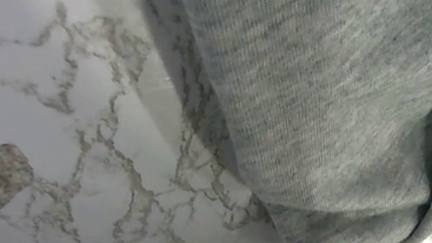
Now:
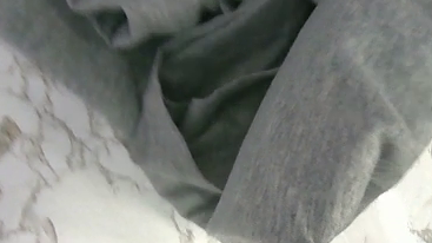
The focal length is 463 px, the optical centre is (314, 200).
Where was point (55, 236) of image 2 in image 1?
out of view
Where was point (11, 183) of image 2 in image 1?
out of view
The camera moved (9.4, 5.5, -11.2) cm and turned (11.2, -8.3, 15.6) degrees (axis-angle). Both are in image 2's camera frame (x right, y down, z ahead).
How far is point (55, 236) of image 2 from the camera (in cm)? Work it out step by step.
In image 1: out of view, so can't triangulate
Depth by eye ≈ 22.3 cm
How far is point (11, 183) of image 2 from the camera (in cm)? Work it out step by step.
In image 1: out of view, so can't triangulate
Depth by eye ≈ 20.5 cm
